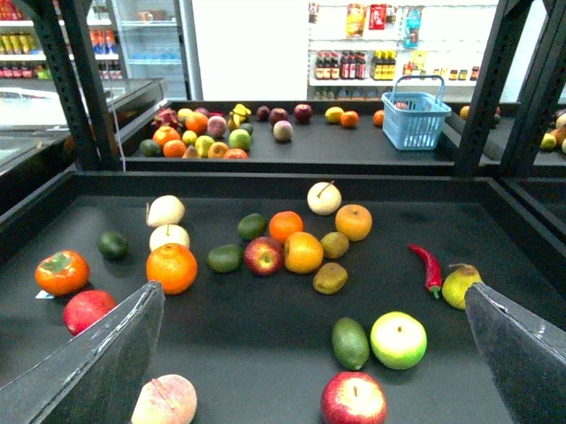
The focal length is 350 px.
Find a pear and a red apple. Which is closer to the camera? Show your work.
Pear: pixel (461, 280), depth ≈ 66.1 cm
Red apple: pixel (352, 399), depth ≈ 46.3 cm
Compare the depths: 46.3 < 66.1
Answer: red apple
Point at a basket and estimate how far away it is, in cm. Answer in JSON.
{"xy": [413, 128], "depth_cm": 141.8}
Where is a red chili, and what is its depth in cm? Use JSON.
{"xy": [433, 283], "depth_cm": 70.4}
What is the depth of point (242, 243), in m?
0.867
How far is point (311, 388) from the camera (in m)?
0.536
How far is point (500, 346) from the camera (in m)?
0.088
